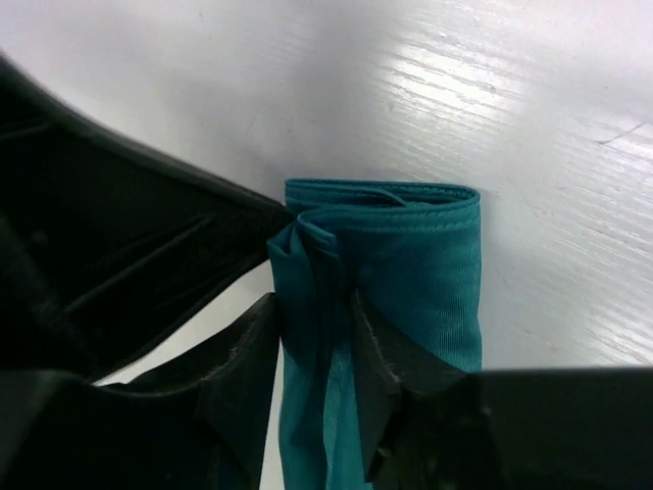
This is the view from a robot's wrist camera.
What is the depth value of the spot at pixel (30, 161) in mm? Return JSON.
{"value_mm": 83}
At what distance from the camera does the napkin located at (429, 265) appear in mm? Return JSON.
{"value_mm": 133}
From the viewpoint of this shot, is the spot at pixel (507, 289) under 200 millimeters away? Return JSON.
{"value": true}
